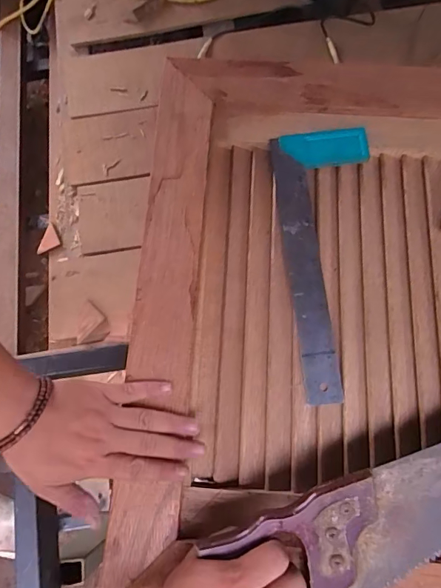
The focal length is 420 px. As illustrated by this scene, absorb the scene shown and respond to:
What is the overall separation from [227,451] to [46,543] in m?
0.29

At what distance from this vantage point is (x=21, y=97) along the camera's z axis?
1.34 meters

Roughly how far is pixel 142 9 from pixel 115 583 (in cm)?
133.3

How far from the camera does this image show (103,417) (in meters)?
0.38

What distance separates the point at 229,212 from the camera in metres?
0.49

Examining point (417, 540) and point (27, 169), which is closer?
point (417, 540)

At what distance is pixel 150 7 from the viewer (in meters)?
1.18

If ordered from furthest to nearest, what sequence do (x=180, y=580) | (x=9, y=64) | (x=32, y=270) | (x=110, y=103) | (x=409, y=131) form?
(x=32, y=270)
(x=9, y=64)
(x=110, y=103)
(x=409, y=131)
(x=180, y=580)

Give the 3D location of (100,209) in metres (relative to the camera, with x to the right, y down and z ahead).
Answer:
(-0.298, -0.210, 1.042)

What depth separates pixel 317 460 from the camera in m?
0.41

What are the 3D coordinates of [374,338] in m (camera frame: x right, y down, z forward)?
(0.160, 0.046, 0.437)

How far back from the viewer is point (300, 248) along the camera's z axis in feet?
1.51

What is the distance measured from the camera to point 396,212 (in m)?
0.47

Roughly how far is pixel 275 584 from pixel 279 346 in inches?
8.13

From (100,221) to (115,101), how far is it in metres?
0.35

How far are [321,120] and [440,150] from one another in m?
0.14

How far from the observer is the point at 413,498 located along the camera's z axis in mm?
359

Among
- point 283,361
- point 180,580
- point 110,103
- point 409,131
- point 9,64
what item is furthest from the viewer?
point 9,64

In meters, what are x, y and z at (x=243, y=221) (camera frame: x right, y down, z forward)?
(0.027, -0.083, 0.484)

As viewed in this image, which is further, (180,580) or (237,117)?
(237,117)

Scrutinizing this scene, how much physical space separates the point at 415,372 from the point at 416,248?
0.450 feet

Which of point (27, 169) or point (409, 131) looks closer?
point (409, 131)

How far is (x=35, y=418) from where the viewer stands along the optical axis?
360mm
